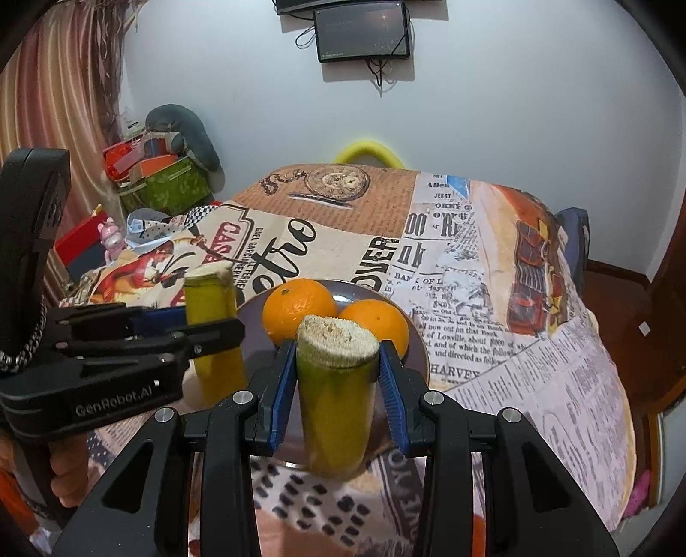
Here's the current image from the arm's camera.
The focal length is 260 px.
(1) Under 2000 mm from the camera, the spot at (280, 158)? Yes or no?
Solution: Yes
(2) Under 40 mm from the camera, the spot at (413, 390)? Yes or no?
Solution: No
(3) Under 2600 mm from the camera, the spot at (400, 155)? Yes or no?
Solution: Yes
(4) Under 200 mm from the camera, the spot at (299, 167)? Yes or no?
Solution: No
(5) Under 95 mm from the camera, the spot at (451, 493)? Yes or no?
Solution: Yes
(6) Under 700 mm from the camera, the spot at (236, 274)? Yes or no?
Solution: Yes
(7) What distance separates the spot at (146, 258) from the camera? Answer in mm.
Solution: 343
